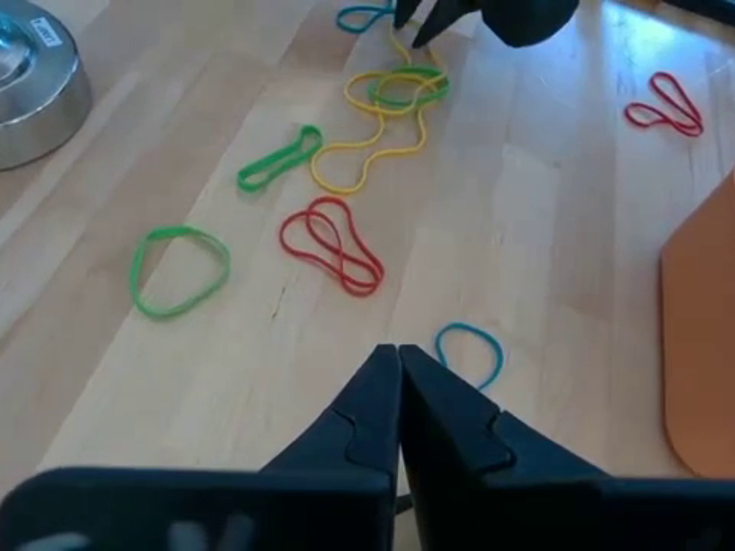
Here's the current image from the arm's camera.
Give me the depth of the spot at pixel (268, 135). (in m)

0.346m

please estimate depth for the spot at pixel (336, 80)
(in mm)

390mm

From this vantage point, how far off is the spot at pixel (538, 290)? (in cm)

33.5cm

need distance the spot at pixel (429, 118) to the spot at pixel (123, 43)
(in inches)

9.4in

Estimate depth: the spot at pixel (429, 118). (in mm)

393mm

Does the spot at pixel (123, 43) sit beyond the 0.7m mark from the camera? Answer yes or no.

no

